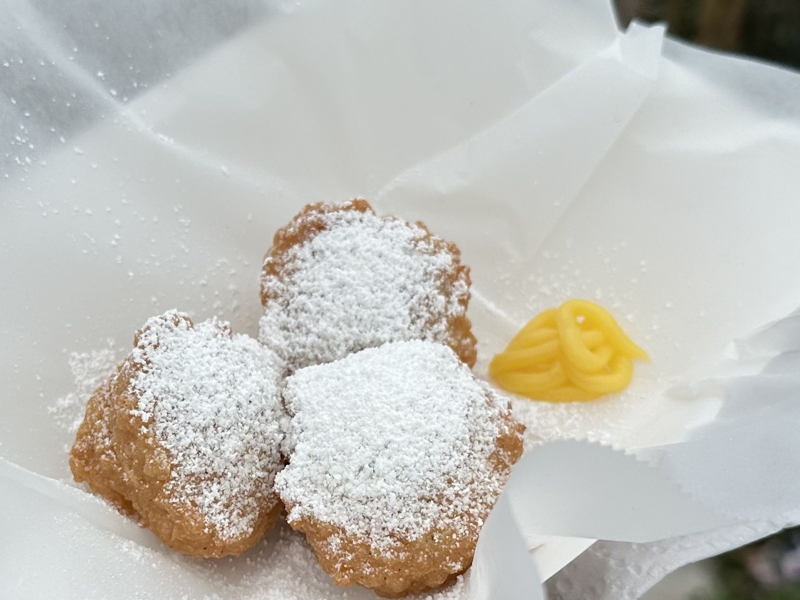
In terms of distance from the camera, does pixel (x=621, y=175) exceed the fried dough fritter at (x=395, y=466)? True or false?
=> true
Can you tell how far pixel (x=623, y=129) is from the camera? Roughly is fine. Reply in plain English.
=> Seen from the camera, pixel (x=623, y=129) lies at a depth of 36 cm.
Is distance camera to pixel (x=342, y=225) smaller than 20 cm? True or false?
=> false
